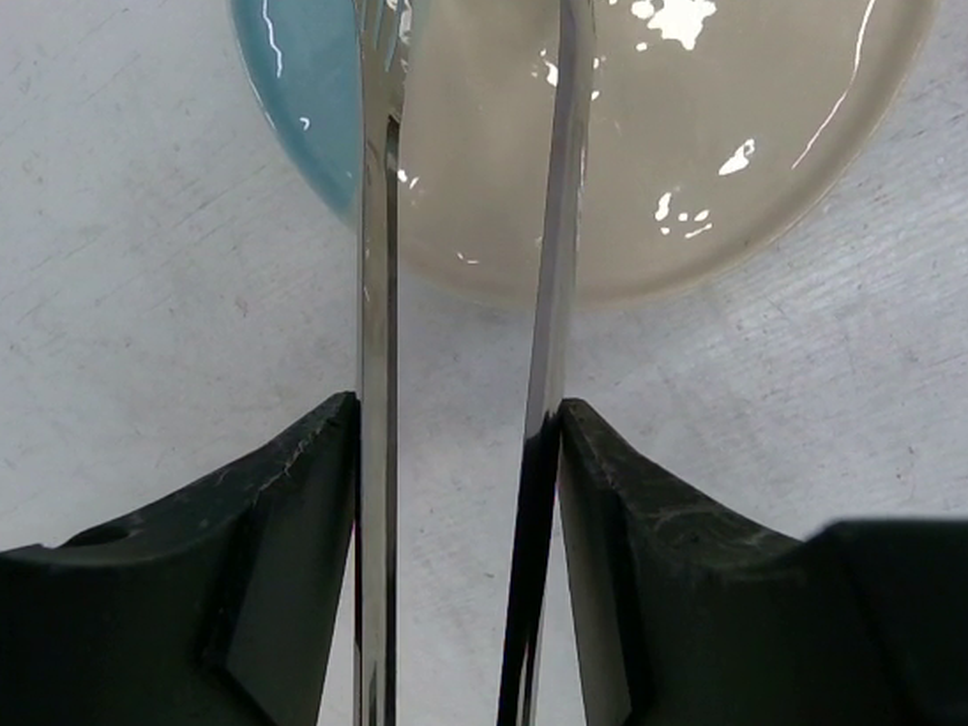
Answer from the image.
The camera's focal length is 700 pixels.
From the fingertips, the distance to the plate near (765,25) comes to 14 cm.
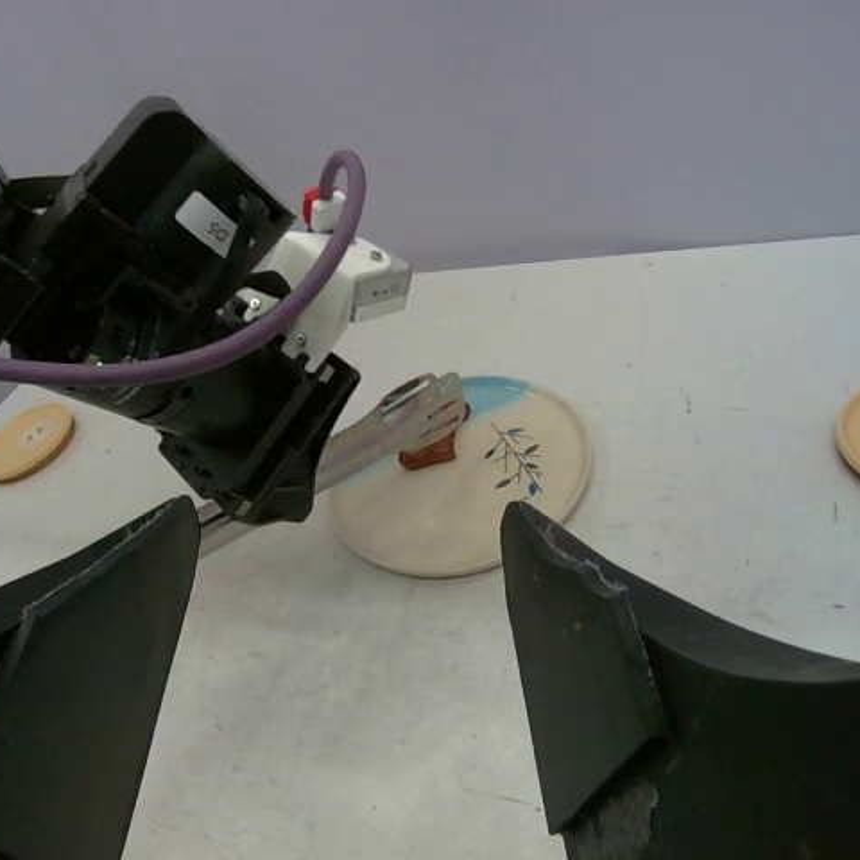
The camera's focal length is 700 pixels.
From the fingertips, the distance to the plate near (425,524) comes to 38 cm.
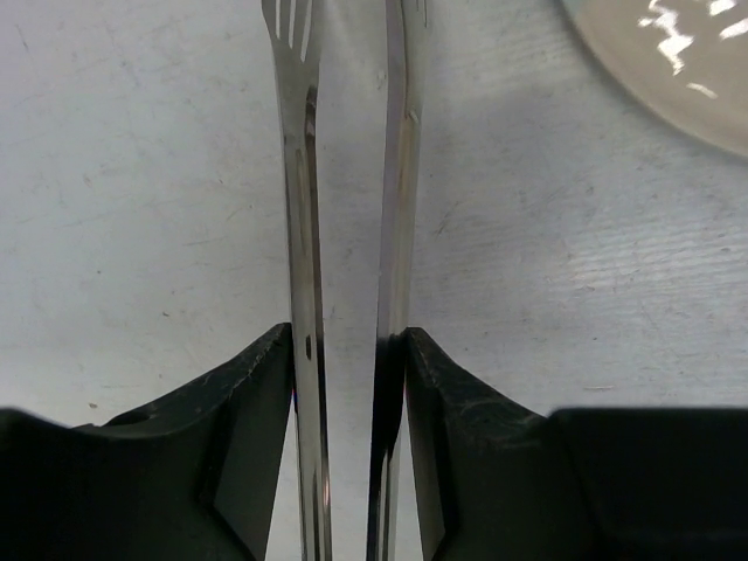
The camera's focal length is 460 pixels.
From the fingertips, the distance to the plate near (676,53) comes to 14 cm.
